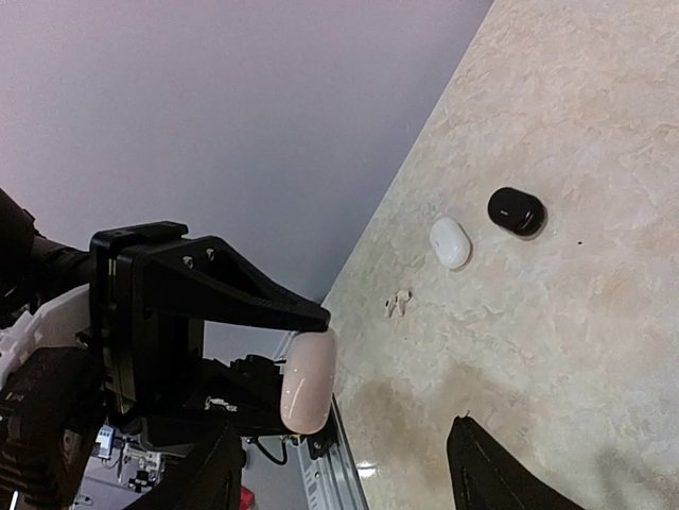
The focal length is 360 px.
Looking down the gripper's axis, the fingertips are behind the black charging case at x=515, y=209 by 22.6 cm.
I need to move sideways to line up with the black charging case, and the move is 15.7 cm to the right.
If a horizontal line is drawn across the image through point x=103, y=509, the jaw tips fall above it.
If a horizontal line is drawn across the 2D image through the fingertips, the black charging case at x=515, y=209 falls above it.
